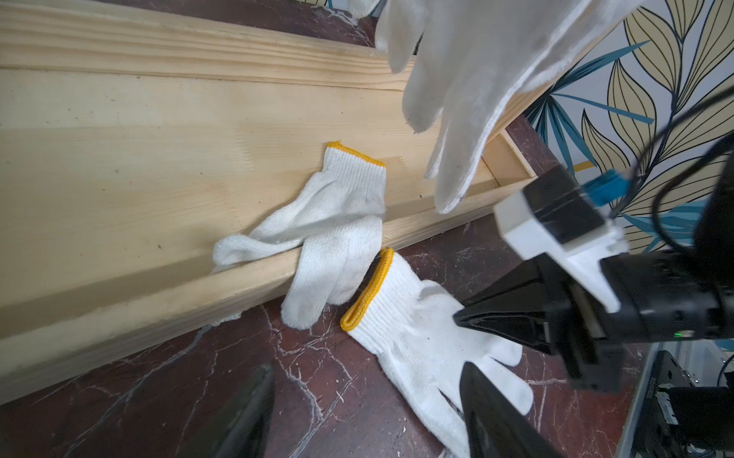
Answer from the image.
What's the approach distance from the fingertips to the glove seen at (x=294, y=226)?
A: 136 millimeters B: 223 millimeters C: 83 millimeters D: 51 millimeters
Answer:
A
Tell me the sideways distance I'd have to cover to line up with the glove seen at (x=294, y=226).
A: right: 62 millimeters B: left: 62 millimeters
Answer:
B
